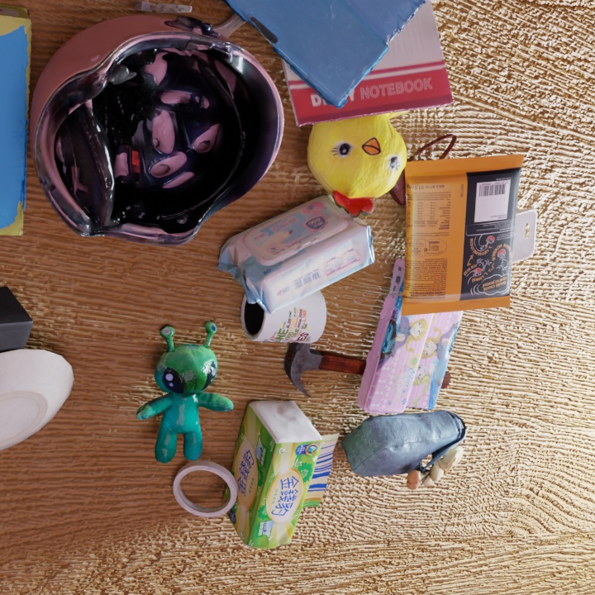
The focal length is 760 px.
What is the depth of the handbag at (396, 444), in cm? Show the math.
Opposite edges: (341, 445), (465, 434)
True size ≈ 19.4 cm
Size in pixels = sqrt((465 - 341)^2 + (445 - 434)^2) = 124 px
Distance = focal length * true size / size in pixels = 760 * 19.4 / 124 = 118.9 cm
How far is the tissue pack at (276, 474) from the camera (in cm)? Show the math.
Opposite edges: (294, 401), (257, 547)
True size ≈ 22.1 cm
Size in pixels = sqrt((294 - 257)^2 + (547 - 401)^2) = 151 px
Distance = focal length * true size / size in pixels = 760 * 22.1 / 151 = 111.2 cm
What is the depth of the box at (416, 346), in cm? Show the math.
Opposite edges: (402, 258), (359, 406)
True size ≈ 23.1 cm
Size in pixels = sqrt((402 - 359)^2 + (406 - 258)^2) = 154 px
Distance = focal length * true size / size in pixels = 760 * 23.1 / 154 = 114.0 cm
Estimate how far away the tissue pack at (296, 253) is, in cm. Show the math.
Opposite edges: (237, 280), (363, 222)
True size ≈ 17.3 cm
Size in pixels = sqrt((363 - 237)^2 + (280 - 222)^2) = 139 px
Distance = focal length * true size / size in pixels = 760 * 17.3 / 139 = 94.6 cm
